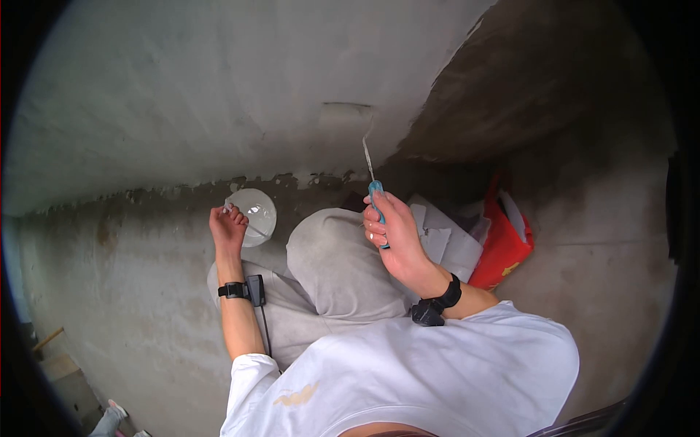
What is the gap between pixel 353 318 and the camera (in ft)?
1.451

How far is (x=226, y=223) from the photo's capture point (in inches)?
19.33

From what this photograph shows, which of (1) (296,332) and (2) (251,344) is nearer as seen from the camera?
(2) (251,344)

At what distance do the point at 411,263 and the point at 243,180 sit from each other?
2.603 feet

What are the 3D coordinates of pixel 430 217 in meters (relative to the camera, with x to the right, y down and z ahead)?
(0.343, 0.032, 0.831)

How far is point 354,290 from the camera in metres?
0.395

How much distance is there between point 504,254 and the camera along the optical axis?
66.1 centimetres

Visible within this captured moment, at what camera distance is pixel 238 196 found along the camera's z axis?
65.1 cm

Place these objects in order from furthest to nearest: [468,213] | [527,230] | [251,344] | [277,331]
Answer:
[468,213] > [527,230] > [277,331] > [251,344]

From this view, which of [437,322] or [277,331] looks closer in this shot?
[437,322]

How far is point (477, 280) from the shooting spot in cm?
78.5

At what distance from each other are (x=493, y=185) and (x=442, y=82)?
0.646 m

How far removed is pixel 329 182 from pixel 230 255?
54.8cm

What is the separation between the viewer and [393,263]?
1.069 ft

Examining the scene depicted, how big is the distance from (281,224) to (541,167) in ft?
3.673

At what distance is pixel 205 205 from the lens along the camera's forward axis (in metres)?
0.856

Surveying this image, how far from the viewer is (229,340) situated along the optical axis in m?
0.363

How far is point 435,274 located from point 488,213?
25.32 inches

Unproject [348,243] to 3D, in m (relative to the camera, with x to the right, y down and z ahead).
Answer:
(0.010, 0.062, 0.405)

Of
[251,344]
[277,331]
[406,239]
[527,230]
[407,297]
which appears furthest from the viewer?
[527,230]

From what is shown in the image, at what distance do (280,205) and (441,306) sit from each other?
29.55 inches

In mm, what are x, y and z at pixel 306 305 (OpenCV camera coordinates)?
(-97, 255, 549)
